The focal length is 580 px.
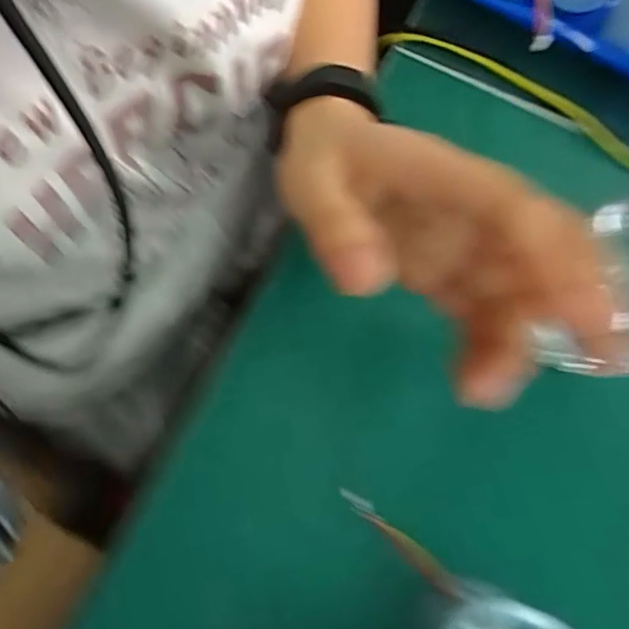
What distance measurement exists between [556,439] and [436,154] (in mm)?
379

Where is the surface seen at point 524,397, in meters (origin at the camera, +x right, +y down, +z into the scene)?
(0.175, 0.068, 0.535)

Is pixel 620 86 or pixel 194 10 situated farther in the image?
pixel 620 86

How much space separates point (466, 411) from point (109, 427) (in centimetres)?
33.2

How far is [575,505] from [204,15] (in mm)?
452

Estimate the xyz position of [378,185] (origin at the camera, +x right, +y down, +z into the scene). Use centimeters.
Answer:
(2.1, -4.7, 20.7)

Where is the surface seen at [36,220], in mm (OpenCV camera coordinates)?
(-120, -41, 231)

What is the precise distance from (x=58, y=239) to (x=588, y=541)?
44.5cm

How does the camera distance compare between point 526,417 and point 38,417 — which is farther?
point 526,417

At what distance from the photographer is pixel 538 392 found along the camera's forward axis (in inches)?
20.68

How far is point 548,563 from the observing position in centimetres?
50.8

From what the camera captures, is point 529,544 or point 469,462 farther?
point 469,462

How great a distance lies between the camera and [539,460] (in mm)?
524

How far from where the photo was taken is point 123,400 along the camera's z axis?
19.56 inches

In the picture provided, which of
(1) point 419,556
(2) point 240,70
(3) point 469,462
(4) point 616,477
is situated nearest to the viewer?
(2) point 240,70

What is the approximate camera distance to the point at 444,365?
0.605m

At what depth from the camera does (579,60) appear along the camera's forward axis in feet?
1.380

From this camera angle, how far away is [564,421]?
19.88 inches

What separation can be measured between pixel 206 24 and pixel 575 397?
0.405m

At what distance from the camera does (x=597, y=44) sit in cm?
41.1

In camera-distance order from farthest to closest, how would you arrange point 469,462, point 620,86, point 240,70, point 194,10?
1. point 469,462
2. point 620,86
3. point 240,70
4. point 194,10

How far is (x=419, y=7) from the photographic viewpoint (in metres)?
0.415
